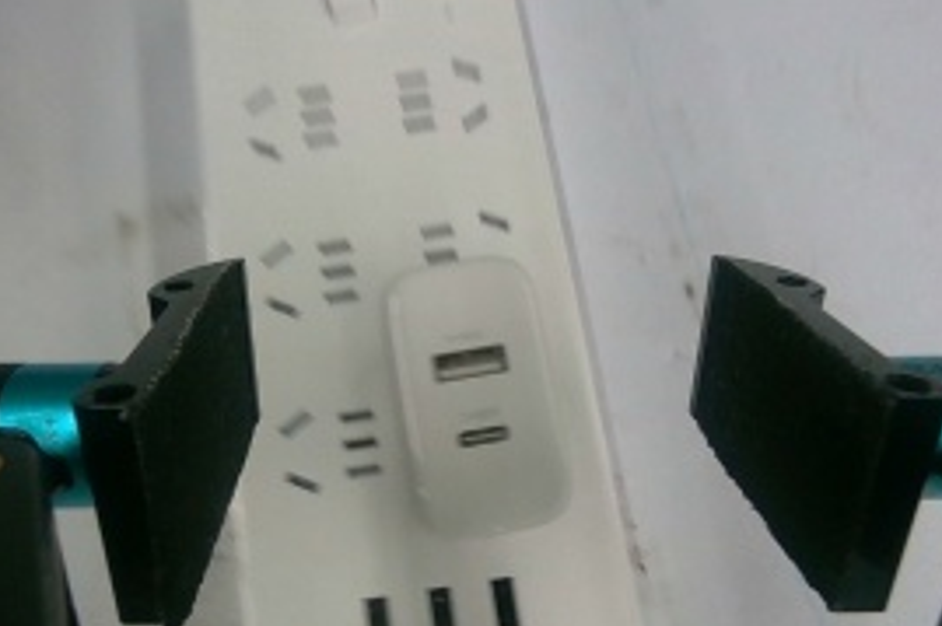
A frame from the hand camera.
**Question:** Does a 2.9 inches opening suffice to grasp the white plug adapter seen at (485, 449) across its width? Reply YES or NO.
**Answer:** YES

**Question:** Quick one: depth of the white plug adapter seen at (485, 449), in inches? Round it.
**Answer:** Around 7 inches.

